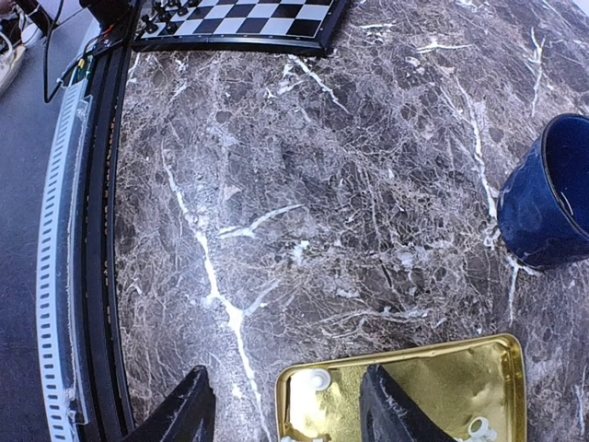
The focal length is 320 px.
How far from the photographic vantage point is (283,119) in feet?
0.911

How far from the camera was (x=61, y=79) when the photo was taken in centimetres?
39.8

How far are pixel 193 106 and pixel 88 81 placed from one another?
0.234 m

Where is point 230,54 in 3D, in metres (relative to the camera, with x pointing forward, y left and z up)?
(0.326, 0.064, 0.192)

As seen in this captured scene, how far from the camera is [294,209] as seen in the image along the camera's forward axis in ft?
0.809

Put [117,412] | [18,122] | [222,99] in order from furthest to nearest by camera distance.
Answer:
[18,122] → [222,99] → [117,412]

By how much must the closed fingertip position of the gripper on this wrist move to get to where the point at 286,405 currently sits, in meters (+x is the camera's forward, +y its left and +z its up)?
(0.101, 0.000, -0.076)

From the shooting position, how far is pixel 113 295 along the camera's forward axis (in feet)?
0.831

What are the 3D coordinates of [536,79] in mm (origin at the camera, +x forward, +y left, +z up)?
(241, -268, 153)

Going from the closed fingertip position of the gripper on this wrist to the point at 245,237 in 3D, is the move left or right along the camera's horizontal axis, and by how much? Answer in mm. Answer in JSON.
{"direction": "left", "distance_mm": 33}

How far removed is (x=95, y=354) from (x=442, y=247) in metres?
0.310

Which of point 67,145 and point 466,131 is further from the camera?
point 67,145

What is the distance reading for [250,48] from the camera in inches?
12.45

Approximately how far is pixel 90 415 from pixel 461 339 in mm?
322

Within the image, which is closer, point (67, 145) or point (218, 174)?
point (218, 174)

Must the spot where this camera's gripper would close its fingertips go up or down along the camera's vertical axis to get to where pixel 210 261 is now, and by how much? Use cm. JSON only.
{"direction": "up", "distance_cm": 2.1}

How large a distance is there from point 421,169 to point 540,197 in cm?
10.7

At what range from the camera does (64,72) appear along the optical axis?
1.334 ft

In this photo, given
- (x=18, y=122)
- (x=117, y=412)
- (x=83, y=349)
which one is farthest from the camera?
(x=18, y=122)

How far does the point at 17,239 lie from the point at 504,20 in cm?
68.1

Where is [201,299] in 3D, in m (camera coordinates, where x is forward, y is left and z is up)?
(0.237, 0.067, -0.061)

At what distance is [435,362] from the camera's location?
0.186m

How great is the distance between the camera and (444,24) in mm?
286

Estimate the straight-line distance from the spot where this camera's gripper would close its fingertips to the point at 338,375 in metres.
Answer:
0.121

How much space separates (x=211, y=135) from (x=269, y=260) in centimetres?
13.6

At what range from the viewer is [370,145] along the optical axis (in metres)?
0.252

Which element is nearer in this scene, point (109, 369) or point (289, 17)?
point (109, 369)
